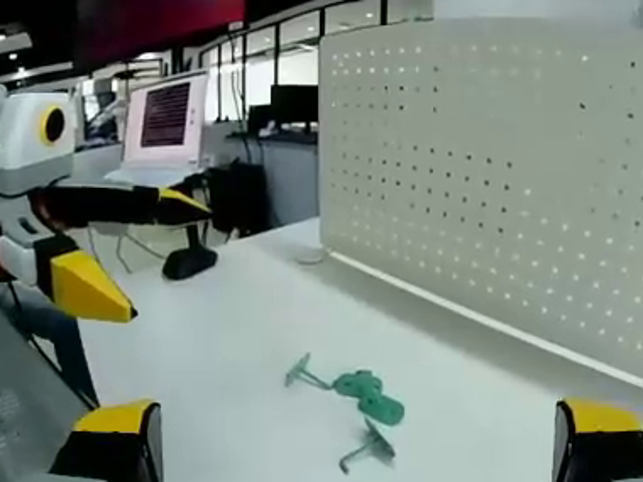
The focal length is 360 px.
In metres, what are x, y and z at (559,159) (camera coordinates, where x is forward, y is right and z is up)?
(0.300, 0.240, 0.084)

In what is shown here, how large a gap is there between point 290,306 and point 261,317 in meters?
0.04

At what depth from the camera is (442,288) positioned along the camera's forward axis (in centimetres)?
46.3

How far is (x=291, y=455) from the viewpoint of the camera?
10.22 inches

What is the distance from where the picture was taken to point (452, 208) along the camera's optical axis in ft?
1.38

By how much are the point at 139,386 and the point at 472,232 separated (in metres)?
0.42

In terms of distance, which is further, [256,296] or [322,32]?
[322,32]

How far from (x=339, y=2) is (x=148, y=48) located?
13.905ft

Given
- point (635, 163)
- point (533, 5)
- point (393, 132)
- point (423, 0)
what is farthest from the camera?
point (423, 0)

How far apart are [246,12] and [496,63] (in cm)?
49.5

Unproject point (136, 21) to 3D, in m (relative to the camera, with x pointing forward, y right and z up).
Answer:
(0.655, -0.459, 0.520)

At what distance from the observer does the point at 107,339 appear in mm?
399

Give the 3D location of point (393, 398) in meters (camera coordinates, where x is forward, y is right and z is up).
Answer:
(0.318, 0.067, -0.153)

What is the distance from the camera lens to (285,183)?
100.93 inches

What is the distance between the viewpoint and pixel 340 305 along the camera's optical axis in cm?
48.3

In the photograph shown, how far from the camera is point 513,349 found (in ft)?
1.21

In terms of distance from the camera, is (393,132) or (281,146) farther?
(281,146)

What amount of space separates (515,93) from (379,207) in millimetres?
254

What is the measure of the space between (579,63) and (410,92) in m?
0.22

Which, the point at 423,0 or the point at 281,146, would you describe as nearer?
the point at 281,146

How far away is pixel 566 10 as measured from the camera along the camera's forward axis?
67.78 inches

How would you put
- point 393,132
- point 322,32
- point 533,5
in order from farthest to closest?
1. point 322,32
2. point 533,5
3. point 393,132

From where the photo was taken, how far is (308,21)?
4.40 metres
